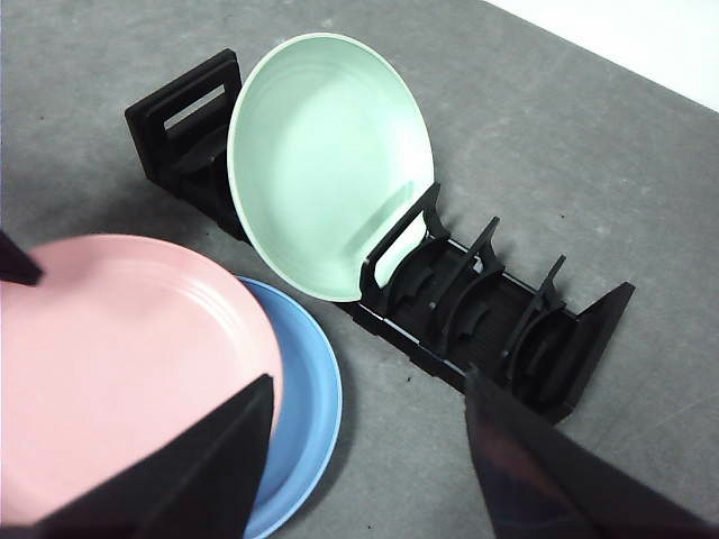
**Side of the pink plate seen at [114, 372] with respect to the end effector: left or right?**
left

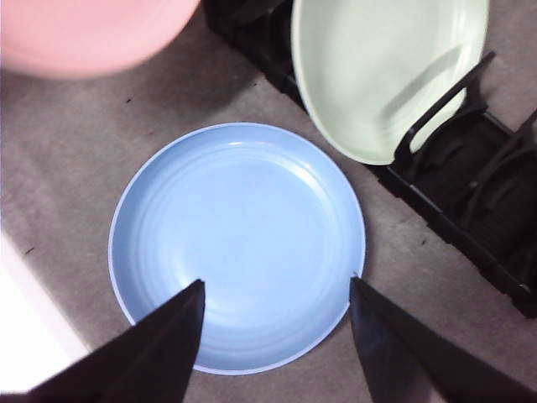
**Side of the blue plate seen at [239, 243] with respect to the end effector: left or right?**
left

